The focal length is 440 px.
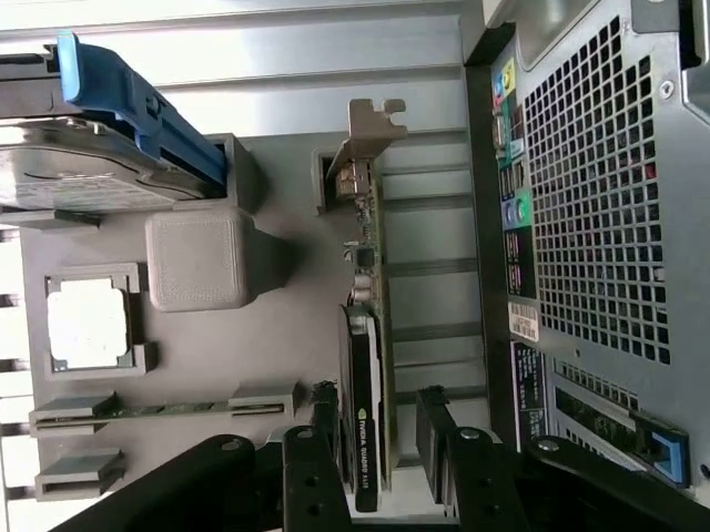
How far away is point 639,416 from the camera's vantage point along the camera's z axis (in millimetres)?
141

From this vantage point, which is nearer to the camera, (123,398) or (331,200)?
(331,200)

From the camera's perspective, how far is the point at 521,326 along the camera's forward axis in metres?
0.23

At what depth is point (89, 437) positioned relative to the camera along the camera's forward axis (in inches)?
10.27

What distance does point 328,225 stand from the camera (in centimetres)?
26.2

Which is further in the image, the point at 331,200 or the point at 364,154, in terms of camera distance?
the point at 331,200

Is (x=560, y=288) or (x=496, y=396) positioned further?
(x=496, y=396)

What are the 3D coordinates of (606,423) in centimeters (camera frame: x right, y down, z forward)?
(10.8, 6.5, 18.5)

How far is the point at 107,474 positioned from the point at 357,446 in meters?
0.16

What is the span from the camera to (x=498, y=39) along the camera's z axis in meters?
0.22

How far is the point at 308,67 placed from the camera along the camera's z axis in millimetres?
265

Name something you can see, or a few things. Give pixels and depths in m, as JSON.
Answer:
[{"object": "gpu", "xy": [366, 288], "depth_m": 0.193}, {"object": "grey block", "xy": [200, 257], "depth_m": 0.121}, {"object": "pale metal end bracket", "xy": [372, 122], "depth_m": 0.141}]

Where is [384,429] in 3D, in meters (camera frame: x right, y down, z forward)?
(0.013, 0.069, 0.190)

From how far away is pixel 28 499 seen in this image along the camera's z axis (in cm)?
27.3

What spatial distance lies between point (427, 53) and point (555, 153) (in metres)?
0.12

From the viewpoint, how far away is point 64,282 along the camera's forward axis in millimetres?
244

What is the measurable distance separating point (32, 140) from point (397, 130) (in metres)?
0.10

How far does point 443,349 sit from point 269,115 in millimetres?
179
